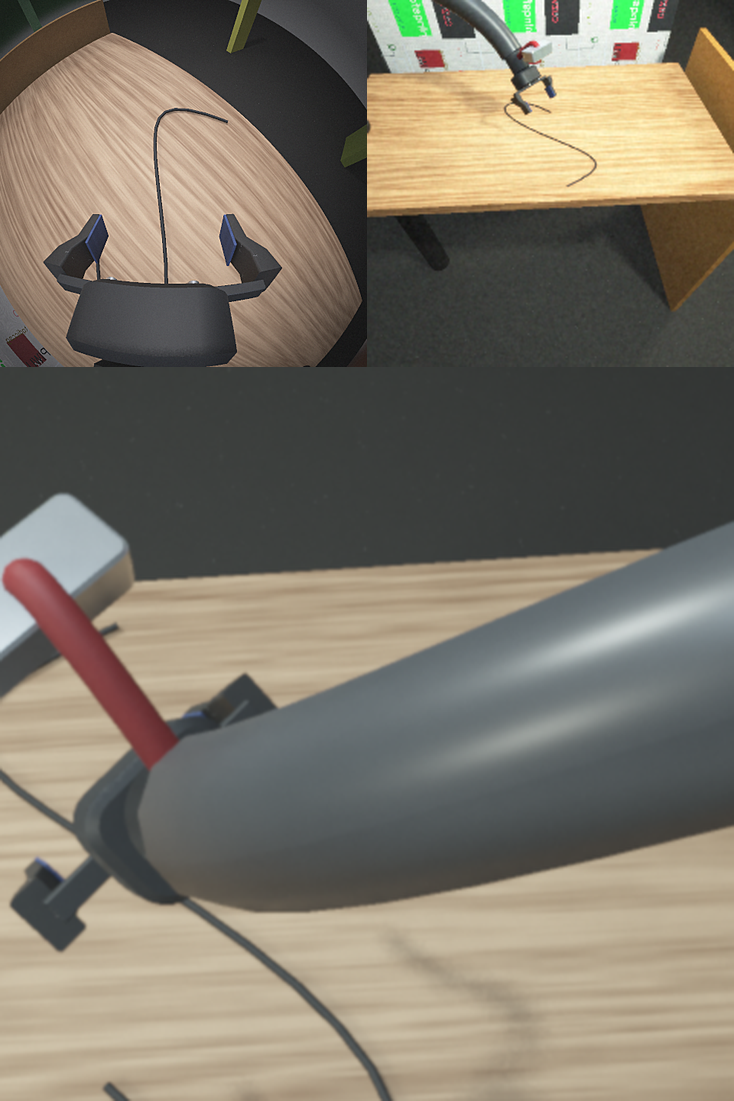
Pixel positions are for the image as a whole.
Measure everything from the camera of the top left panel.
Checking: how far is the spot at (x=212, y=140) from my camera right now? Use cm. About 25 cm
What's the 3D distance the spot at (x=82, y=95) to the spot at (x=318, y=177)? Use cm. About 175 cm
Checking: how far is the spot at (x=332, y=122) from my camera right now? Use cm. About 148 cm
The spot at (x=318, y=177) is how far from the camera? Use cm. About 124 cm
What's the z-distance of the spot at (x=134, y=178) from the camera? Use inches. About 9 in
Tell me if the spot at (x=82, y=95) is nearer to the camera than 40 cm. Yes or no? Yes
